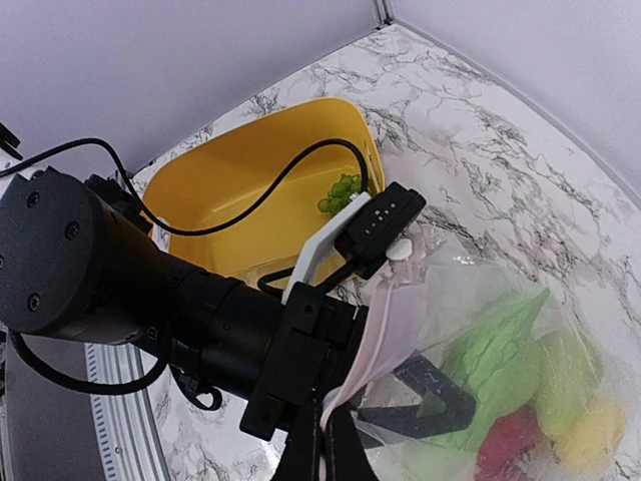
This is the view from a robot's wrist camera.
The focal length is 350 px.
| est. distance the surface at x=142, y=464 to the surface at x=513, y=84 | 81.0 cm |
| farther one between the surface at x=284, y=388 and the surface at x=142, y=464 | the surface at x=142, y=464 |
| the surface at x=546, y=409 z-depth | 27.0 cm |
